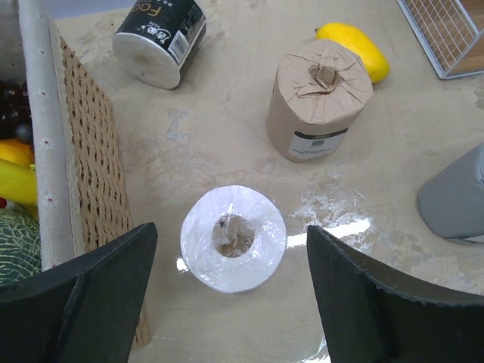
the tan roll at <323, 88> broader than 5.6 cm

yes

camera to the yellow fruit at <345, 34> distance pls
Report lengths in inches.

Depth: 16.4 in.

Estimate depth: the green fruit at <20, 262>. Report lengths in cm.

About 19.1 cm from the camera.

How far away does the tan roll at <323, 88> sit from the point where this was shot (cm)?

About 32.4 cm.

